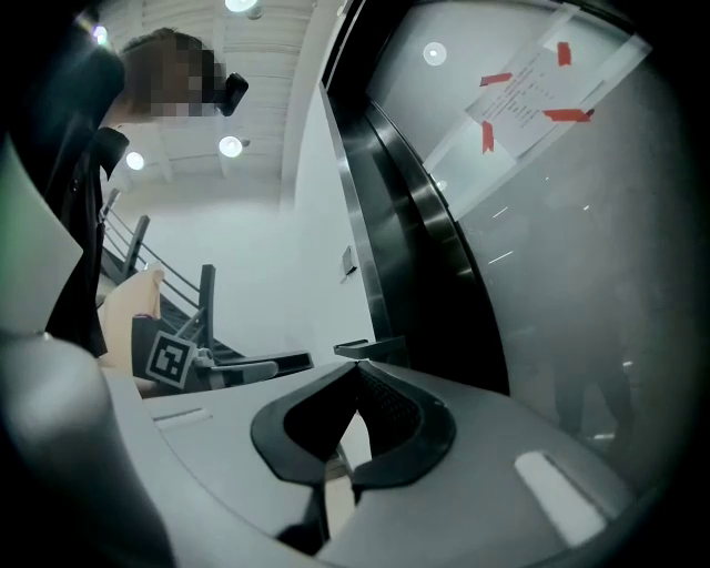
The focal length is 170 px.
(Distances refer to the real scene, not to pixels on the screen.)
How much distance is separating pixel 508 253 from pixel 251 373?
52.8 cm

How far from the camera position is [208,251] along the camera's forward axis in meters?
3.022

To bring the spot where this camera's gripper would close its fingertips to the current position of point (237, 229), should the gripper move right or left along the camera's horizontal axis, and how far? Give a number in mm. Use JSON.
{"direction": "left", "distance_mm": 2813}

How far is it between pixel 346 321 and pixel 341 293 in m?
0.129

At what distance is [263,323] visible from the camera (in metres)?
2.979

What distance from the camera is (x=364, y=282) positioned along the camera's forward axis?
431 mm

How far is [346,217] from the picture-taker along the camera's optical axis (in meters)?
0.647

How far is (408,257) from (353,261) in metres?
0.221

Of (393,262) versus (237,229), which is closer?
(393,262)

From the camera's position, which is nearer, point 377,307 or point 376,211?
point 377,307

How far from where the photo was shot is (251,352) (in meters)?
2.733

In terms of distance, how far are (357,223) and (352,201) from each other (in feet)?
0.276

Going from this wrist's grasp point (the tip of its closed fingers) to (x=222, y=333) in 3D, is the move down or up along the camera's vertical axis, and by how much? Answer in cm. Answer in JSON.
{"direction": "down", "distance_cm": 99.2}

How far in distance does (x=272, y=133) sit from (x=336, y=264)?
4.848m

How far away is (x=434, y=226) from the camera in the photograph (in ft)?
1.515

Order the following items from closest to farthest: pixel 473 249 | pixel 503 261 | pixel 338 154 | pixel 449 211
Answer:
1. pixel 503 261
2. pixel 473 249
3. pixel 449 211
4. pixel 338 154

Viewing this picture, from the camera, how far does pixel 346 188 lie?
1.674 feet

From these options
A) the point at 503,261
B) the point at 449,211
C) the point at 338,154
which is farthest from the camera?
the point at 338,154

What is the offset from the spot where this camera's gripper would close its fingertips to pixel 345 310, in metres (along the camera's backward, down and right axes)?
(-0.627, 0.083, -0.040)

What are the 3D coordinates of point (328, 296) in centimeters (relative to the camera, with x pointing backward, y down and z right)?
(-96.4, 10.1, -15.9)

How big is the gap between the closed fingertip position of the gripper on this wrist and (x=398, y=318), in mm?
262

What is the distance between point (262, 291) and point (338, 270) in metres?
3.048

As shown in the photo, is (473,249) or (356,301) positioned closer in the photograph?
(473,249)

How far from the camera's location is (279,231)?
372.0 centimetres

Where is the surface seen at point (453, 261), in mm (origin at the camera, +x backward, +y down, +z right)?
(-412, -49, 261)

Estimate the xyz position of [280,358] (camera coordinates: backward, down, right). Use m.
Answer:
(-1.987, 1.055, -1.009)

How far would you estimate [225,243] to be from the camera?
3.221m
